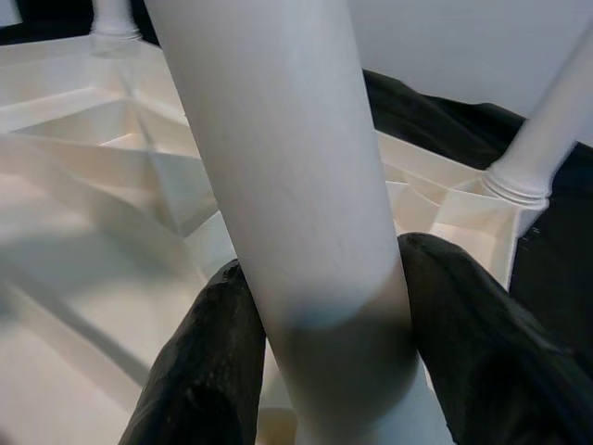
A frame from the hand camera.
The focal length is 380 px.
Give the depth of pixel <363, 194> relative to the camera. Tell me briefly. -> Depth: 2.8 inches.
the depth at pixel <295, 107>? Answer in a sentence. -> It's about 2.6 inches away.
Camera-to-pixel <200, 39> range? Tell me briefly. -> Somewhere near 2.5 inches.
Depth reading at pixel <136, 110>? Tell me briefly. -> Approximately 13.0 inches.
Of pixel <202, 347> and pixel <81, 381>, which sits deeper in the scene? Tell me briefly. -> Pixel <81, 381>.
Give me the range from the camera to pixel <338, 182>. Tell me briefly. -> Roughly 2.7 inches from the viewpoint.
